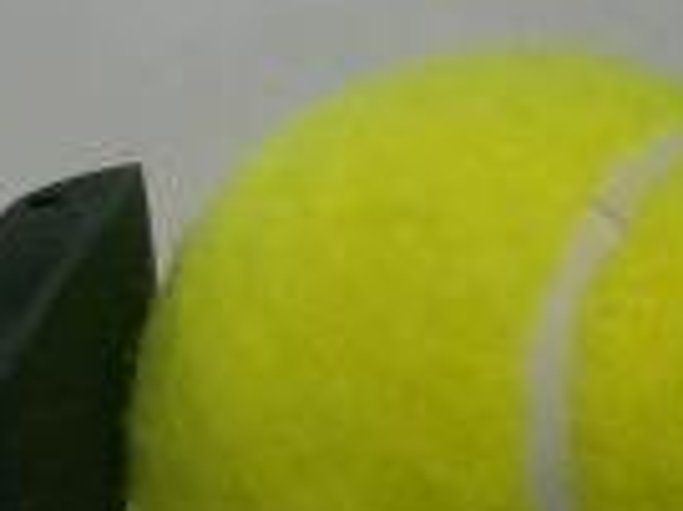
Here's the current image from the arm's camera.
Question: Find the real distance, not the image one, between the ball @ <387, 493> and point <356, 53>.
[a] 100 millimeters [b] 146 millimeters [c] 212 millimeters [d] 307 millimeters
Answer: a

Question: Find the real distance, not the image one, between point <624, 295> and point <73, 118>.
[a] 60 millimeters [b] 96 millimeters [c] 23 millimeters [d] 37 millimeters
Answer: b

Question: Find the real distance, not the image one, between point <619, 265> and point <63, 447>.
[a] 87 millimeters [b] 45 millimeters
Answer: b

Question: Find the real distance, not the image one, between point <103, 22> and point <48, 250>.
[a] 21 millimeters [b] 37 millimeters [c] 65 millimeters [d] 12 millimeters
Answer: c

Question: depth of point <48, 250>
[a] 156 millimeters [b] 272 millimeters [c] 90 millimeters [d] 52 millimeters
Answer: c

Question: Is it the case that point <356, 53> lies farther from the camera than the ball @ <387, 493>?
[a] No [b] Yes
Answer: b

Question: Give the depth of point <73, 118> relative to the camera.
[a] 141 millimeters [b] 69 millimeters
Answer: a

